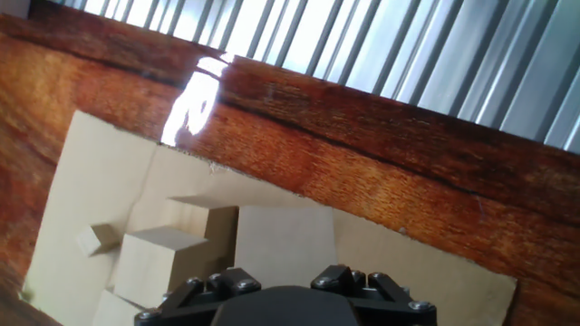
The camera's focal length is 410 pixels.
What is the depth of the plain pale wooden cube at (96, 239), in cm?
52.3
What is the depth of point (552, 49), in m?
0.39
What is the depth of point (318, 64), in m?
0.46
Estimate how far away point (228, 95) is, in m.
0.50
